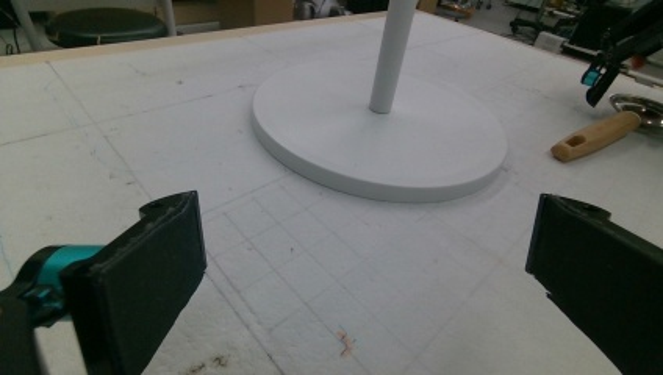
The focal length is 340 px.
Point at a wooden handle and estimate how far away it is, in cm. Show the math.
Pixel: (605, 130)
Endpoints: (590, 125), (601, 147)
Size in the image = sqrt((601 - 590)^2 + (147 - 125)^2) = 25 px
True size: about 2.2 cm
Distance = focal length * true size / size in the image = 340 * 2.2 / 25 = 29.9 cm
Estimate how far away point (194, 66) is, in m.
0.361
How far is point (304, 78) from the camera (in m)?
0.327
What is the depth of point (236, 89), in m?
0.327
